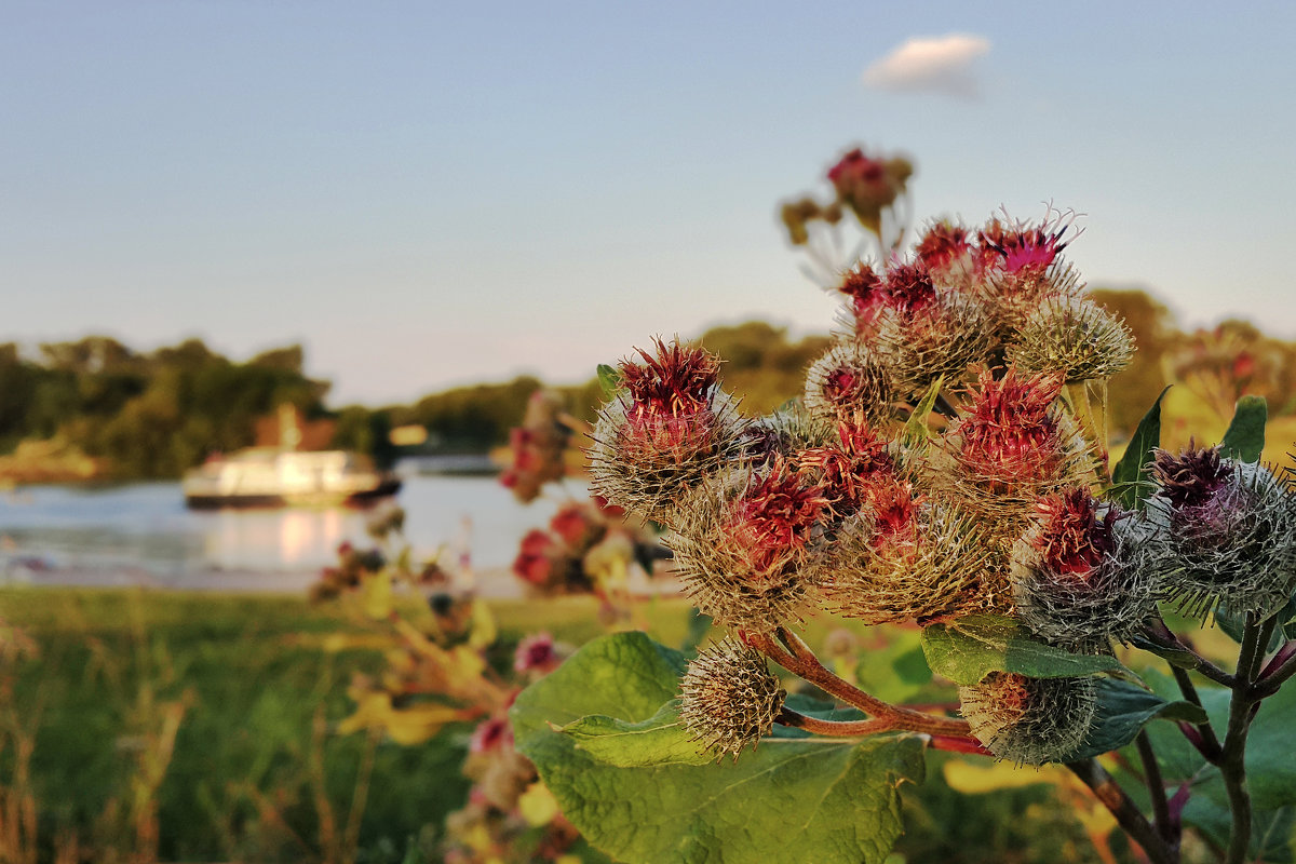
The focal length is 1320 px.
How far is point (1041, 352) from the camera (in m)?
0.255
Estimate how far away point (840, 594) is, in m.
0.225
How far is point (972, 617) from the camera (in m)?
0.222
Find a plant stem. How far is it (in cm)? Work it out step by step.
Location: (851, 692)
Endpoints: (747, 637), (968, 736)
Apparent size = √((968 − 747)² + (736 − 637)²) = 242 px
Real size ≈ 4.4 cm
Depth = focal length × real size ÷ apparent size = 1320 × 4.4 ÷ 242 = 24.0 cm
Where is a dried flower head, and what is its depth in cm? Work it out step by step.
Location: (662, 430)
Endpoints: (618, 505), (706, 352)
Apparent size = √((706 − 618)² + (505 − 352)²) = 177 px
Real size ≈ 3.4 cm
Depth = focal length × real size ÷ apparent size = 1320 × 3.4 ÷ 177 = 25.4 cm
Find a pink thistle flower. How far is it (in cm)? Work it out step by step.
Location: (670, 400)
Endpoints: (662, 450), (679, 343)
Apparent size = √((679 − 662)² + (450 − 343)²) = 108 px
Real size ≈ 2.1 cm
Depth = focal length × real size ÷ apparent size = 1320 × 2.1 ÷ 108 = 25.7 cm
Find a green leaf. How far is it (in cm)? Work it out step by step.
Location: (1000, 651)
Endpoints: (922, 642), (1120, 667)
Apparent size = √((1120 − 922)² + (667 − 642)²) = 200 px
Real size ≈ 3.2 cm
Depth = focal length × real size ÷ apparent size = 1320 × 3.2 ÷ 200 = 21.1 cm
